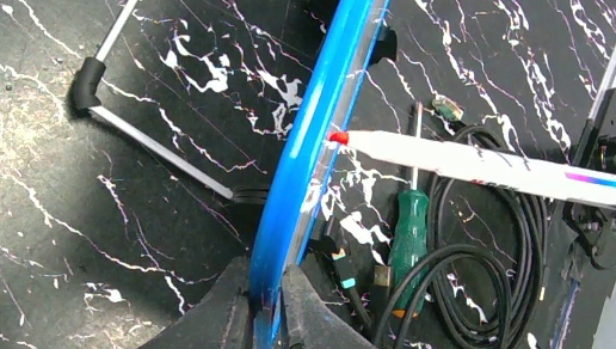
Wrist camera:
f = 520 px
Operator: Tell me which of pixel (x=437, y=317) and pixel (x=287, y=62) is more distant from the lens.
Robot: pixel (x=437, y=317)
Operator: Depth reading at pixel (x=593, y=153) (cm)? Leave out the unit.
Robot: 55.5
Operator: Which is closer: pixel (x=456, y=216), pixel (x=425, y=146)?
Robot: pixel (x=425, y=146)
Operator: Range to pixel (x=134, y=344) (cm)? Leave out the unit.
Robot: 24.7
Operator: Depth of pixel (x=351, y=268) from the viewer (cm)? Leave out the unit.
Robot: 32.9
